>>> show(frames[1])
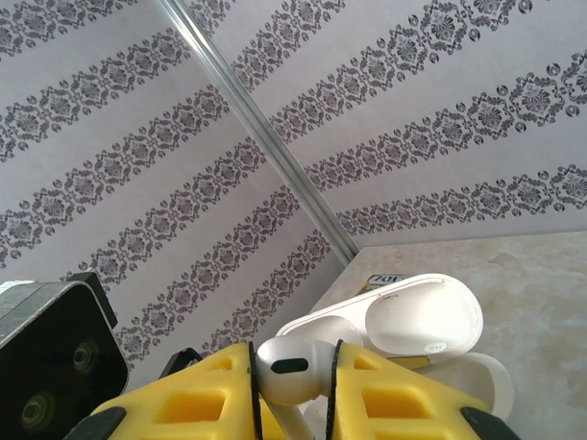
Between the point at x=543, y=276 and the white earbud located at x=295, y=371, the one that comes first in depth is the white earbud located at x=295, y=371.
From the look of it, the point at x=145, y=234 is 712 millimetres from the camera.
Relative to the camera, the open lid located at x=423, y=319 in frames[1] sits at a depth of 98 millimetres.
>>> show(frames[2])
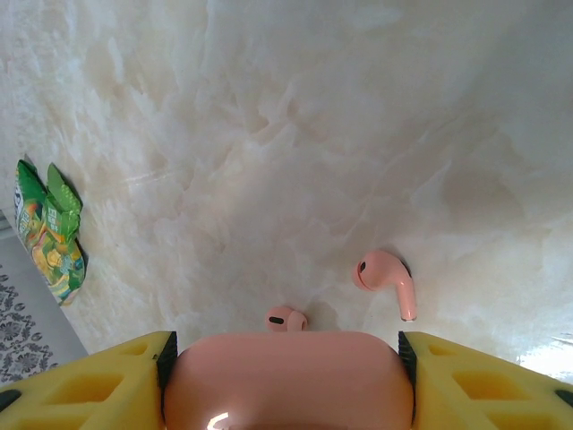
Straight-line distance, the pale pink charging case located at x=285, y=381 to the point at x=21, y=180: 449 millimetres.
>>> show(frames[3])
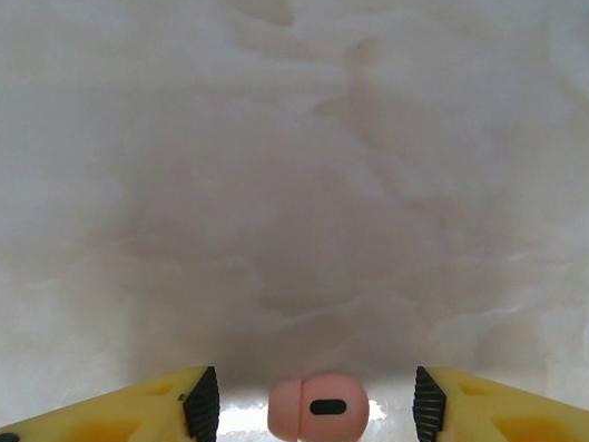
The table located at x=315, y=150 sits 91 millimetres from the camera.
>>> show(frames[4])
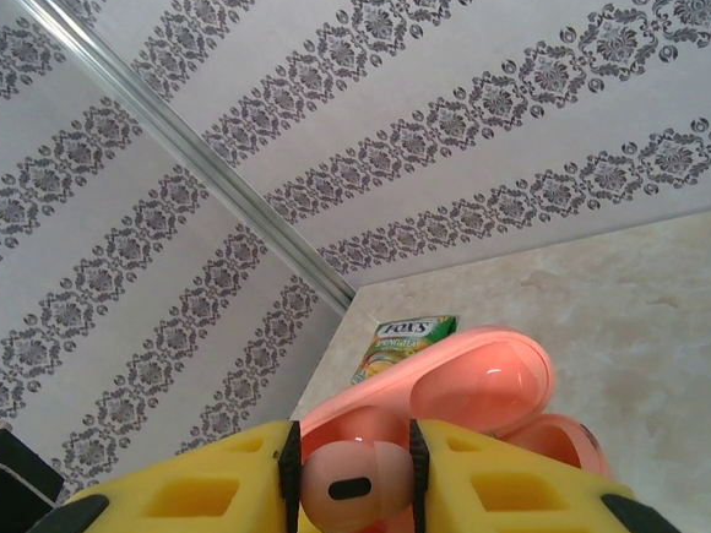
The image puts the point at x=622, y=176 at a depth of 502 millimetres.
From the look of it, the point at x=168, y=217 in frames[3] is 92 millimetres from the camera.
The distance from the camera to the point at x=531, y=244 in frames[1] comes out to 564 millimetres.
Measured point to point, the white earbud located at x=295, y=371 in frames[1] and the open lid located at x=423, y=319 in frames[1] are 39 millimetres apart.
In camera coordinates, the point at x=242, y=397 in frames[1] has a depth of 66 millimetres.
